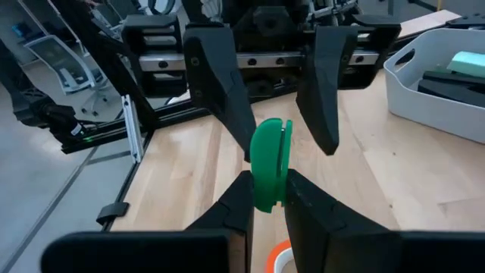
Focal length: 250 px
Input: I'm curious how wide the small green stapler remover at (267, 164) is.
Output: Close to 1.5 cm.
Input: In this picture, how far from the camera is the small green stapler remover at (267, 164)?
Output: Maybe 9.9 cm.
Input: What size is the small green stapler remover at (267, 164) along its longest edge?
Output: close to 3.9 cm
